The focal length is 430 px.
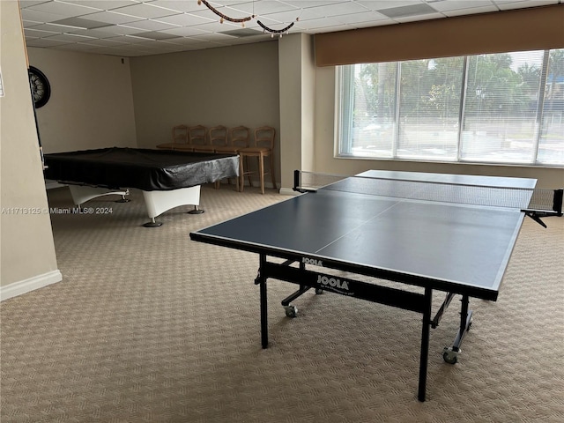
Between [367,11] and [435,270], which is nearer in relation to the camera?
[435,270]

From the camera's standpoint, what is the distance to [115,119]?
895 centimetres

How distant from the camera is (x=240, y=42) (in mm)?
7273

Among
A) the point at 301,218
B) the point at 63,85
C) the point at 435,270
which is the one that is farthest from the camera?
the point at 63,85

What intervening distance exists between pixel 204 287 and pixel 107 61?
6.93 meters

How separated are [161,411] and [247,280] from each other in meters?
1.62

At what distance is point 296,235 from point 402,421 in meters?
0.97

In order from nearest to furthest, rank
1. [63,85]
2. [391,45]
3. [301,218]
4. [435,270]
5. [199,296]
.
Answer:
[435,270], [301,218], [199,296], [391,45], [63,85]

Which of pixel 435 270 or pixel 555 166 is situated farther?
pixel 555 166

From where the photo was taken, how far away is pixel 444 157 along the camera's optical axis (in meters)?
6.18

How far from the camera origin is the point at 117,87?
29.2ft

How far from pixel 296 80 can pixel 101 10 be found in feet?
9.38

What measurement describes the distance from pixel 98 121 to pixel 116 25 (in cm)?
332

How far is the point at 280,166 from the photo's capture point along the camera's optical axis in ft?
23.8

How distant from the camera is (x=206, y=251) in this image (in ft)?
14.2

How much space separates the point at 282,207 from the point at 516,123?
4.35 m

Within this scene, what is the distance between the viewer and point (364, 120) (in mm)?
6746

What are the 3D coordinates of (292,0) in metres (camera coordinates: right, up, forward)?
(0.11, 2.21, 4.54)

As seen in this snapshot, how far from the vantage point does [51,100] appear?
7812mm

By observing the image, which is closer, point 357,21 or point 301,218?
point 301,218

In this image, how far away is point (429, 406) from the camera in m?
2.03

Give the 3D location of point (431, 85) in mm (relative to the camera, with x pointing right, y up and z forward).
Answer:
(2092, 1771, 6078)

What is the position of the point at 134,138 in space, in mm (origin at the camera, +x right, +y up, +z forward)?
(-3180, 1566, 9352)
